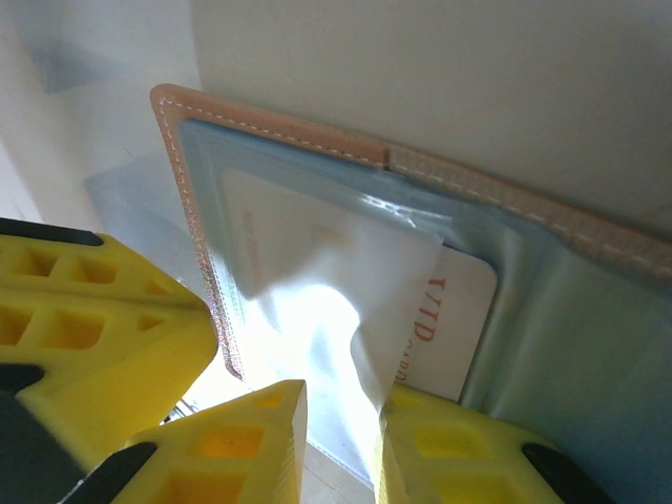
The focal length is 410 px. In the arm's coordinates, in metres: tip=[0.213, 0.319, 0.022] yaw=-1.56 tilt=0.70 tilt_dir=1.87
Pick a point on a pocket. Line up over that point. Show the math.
Pocket: pixel (347, 316)
Going straight down, the gripper lands at: (356, 381)
Offset right in the image ≈ -0.003 m
Offset up in the image ≈ 0.021 m
Image right, in the arm's axes = (cos(yaw), sin(yaw)) = (cos(-1.56), sin(-1.56)) = (0.011, -1.000)
Image up, in the arm's axes = (-sin(yaw), cos(yaw)) = (1.000, 0.011)
Move = offset right * image right + offset up * image up = -0.003 * (0.011, -1.000) + 0.021 * (1.000, 0.011) = (0.021, 0.003) m
Goal = tip + move = (0.213, 0.319) + (0.021, 0.003) = (0.234, 0.322) m
Length of the move = sqrt(0.021^2 + 0.003^2) = 0.021 m
Lined up before moving (within 0.02 m)? 0.021 >= 0.02, so no
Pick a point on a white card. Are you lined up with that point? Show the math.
White card: pixel (462, 316)
Going straight down, the gripper lands at: (356, 381)
Offset right in the image ≈ 0.019 m
Offset up in the image ≈ 0.035 m
Image right, in the arm's axes = (cos(yaw), sin(yaw)) = (cos(-1.56), sin(-1.56)) = (0.011, -1.000)
Image up, in the arm's axes = (-sin(yaw), cos(yaw)) = (1.000, 0.011)
Move = offset right * image right + offset up * image up = 0.019 * (0.011, -1.000) + 0.035 * (1.000, 0.011) = (0.035, -0.019) m
Goal = tip + move = (0.213, 0.319) + (0.035, -0.019) = (0.248, 0.300) m
Length of the move = sqrt(0.035^2 + (-0.019)^2) = 0.040 m
Lined up (within 0.02 m)? 0.040 >= 0.02, so no
